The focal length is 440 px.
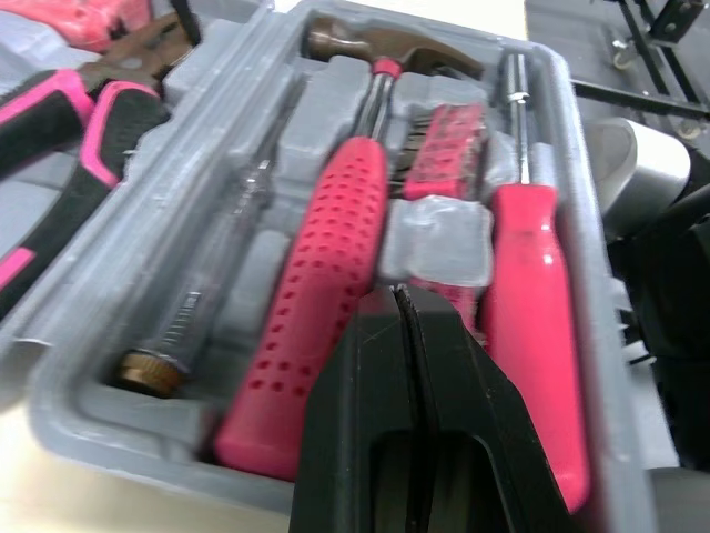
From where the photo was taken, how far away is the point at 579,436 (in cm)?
9.2

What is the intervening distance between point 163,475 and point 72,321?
0.037 m

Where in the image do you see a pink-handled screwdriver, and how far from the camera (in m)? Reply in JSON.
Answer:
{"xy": [531, 300], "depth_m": 0.111}

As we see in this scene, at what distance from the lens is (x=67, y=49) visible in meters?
0.155

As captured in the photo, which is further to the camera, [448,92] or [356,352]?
[448,92]

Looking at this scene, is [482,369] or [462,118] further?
[462,118]

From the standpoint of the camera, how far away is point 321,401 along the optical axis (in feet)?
0.216

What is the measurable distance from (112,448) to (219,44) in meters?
0.137

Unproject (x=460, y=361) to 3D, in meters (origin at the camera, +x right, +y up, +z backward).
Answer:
(0.015, -0.015, -0.066)

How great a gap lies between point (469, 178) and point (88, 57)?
137mm

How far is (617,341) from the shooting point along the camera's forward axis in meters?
0.105

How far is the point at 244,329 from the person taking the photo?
106mm

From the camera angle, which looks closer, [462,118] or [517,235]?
[517,235]

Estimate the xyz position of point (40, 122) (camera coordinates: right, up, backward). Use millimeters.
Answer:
(-92, 41, -126)

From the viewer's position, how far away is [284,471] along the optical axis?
0.264ft

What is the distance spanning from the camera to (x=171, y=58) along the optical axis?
0.151 m

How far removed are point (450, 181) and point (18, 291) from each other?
0.116 metres

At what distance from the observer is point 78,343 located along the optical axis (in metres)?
0.085
